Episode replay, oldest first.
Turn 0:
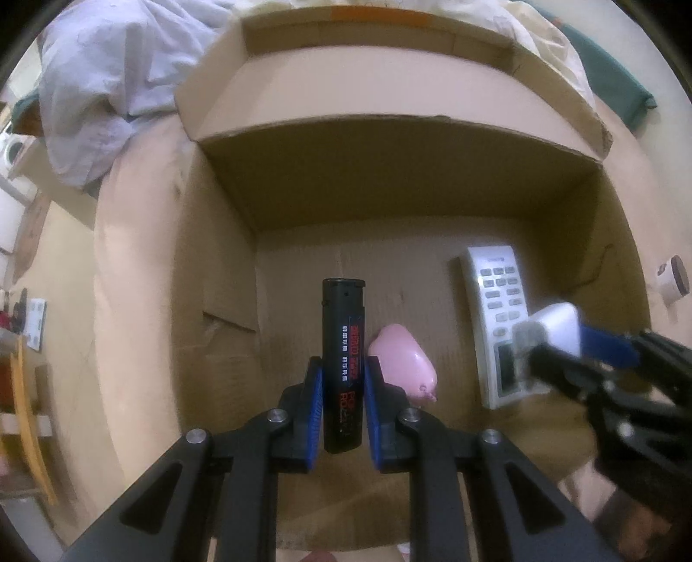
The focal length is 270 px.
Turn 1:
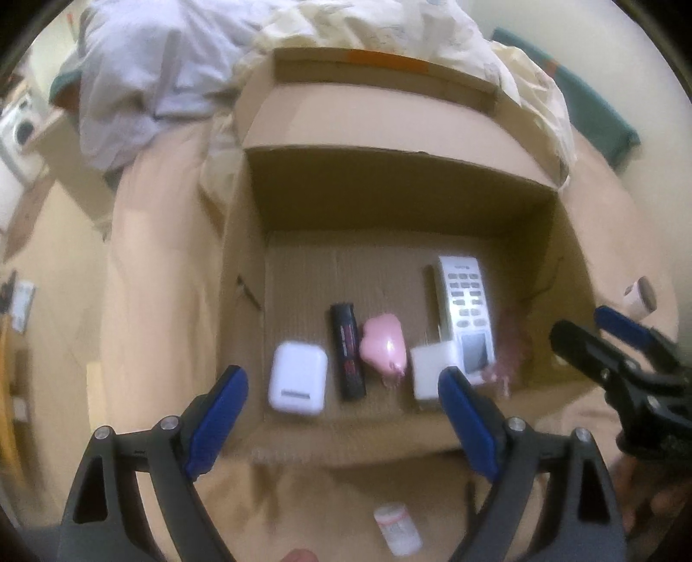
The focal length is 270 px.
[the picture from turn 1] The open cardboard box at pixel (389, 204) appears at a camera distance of 22 cm.
